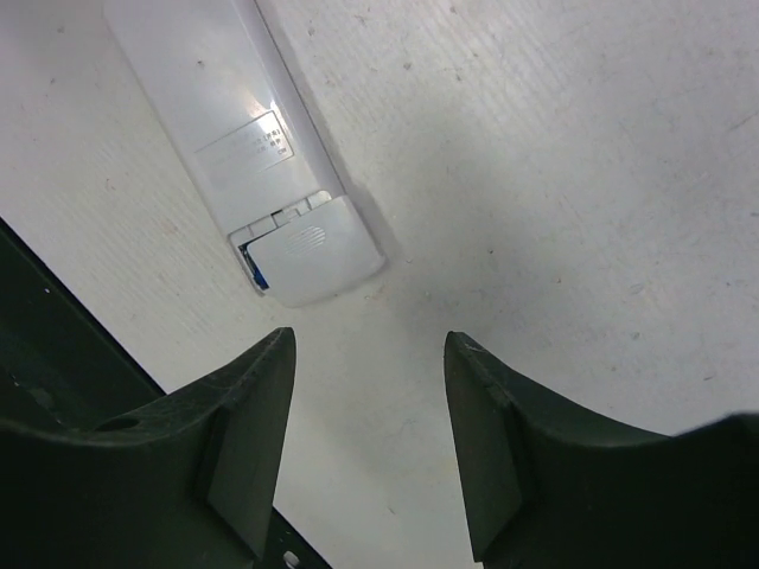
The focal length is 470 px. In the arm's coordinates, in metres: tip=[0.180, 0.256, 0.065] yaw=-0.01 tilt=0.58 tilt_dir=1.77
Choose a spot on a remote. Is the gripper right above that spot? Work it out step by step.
Remote: pixel (225, 107)
Where the gripper would land: (388, 284)
Error right in the picture ≈ -0.061 m
Error up in the picture ≈ 0.072 m
Picture right, in the arm's axes = (cos(yaw), sin(yaw)) = (cos(-0.01), sin(-0.01)) = (1.000, -0.010)
Picture up, in the arm's axes = (-sin(yaw), cos(yaw)) = (0.010, 1.000)
Move = error right × picture right + error up × picture up = -0.061 × (1.000, -0.010) + 0.072 × (0.010, 1.000) = (-0.060, 0.073) m
New position = tip + move = (0.180, 0.256) + (-0.060, 0.073) = (0.120, 0.329) m
Length of the move = √((-0.060)² + 0.073²) = 0.094 m
Lined up (within 0.02 m)? 0.094 ≥ 0.02, so no
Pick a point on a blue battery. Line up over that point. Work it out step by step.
Blue battery: pixel (260, 280)
Where the gripper would land: (388, 284)
Error right in the picture ≈ -0.054 m
Error up in the picture ≈ 0.003 m
Picture right, in the arm's axes = (cos(yaw), sin(yaw)) = (cos(-0.01), sin(-0.01)) = (1.000, -0.010)
Picture up, in the arm's axes = (-sin(yaw), cos(yaw)) = (0.010, 1.000)
Move = error right × picture right + error up × picture up = -0.054 × (1.000, -0.010) + 0.003 × (0.010, 1.000) = (-0.054, 0.004) m
New position = tip + move = (0.180, 0.256) + (-0.054, 0.004) = (0.126, 0.260) m
Length of the move = √((-0.054)² + 0.004²) = 0.054 m
Lined up before moving (within 0.02 m)? 0.054 ≥ 0.02, so no
